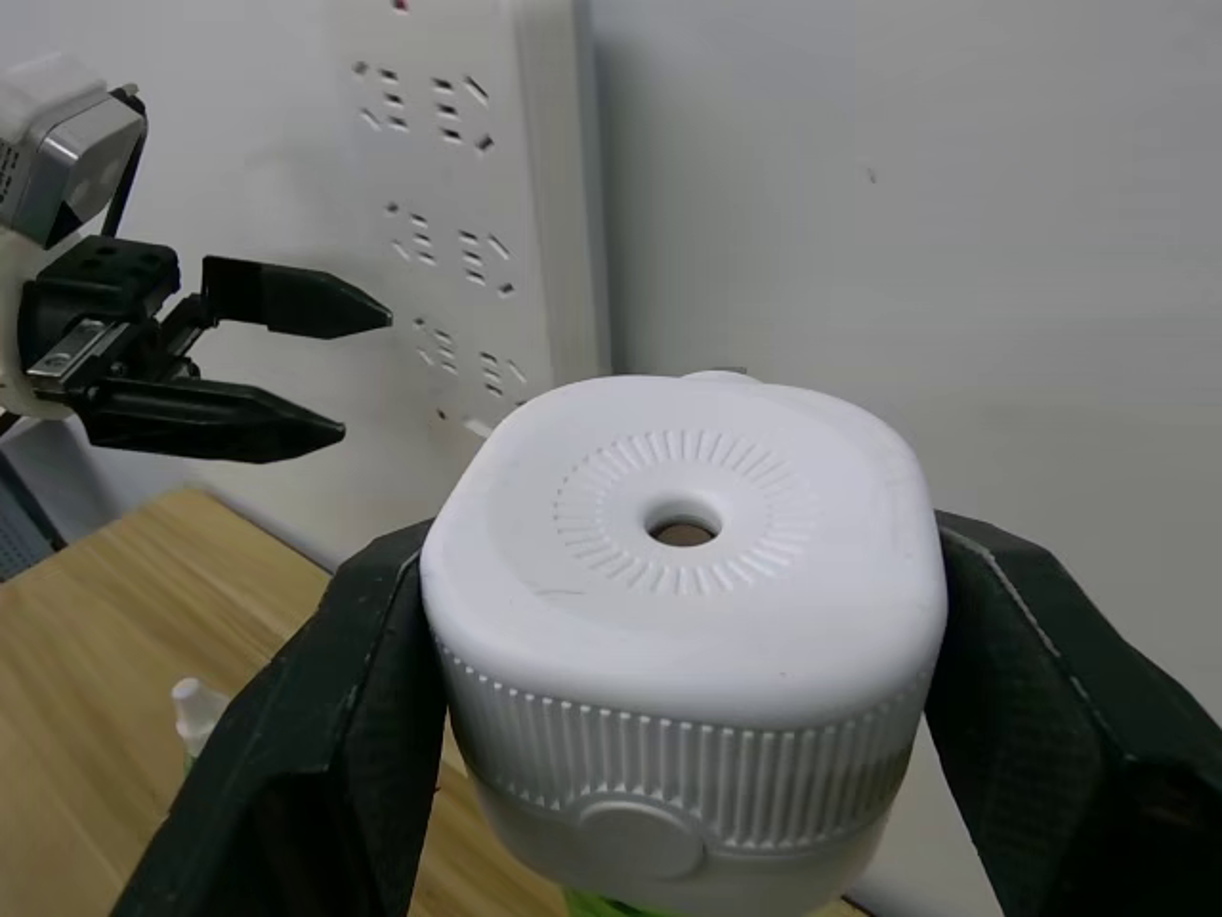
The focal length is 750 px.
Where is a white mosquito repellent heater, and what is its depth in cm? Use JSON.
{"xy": [684, 591], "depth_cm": 7.5}
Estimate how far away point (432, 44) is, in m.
0.190
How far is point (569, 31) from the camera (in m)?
0.179
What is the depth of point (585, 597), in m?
0.074
